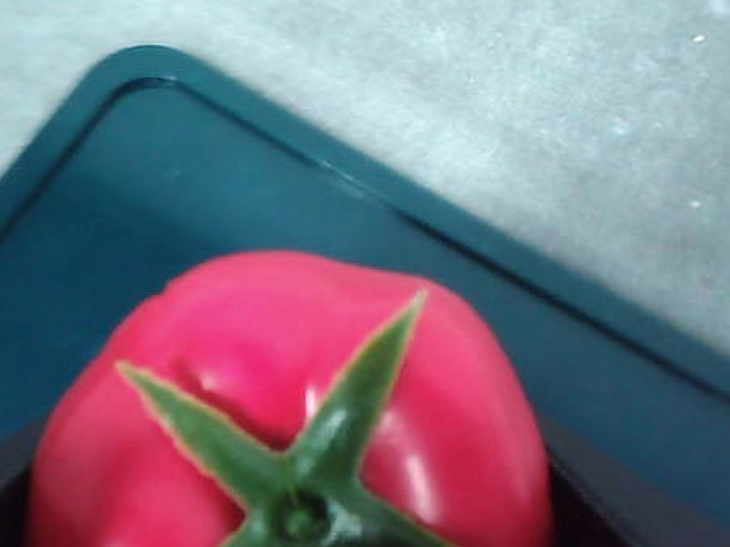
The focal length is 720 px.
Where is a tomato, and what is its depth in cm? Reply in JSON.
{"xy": [238, 353], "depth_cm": 8.5}
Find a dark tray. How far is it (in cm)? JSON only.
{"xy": [164, 169], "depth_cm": 22.9}
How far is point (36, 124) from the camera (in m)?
0.24
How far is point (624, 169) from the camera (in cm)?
22.7
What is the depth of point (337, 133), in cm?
23.3
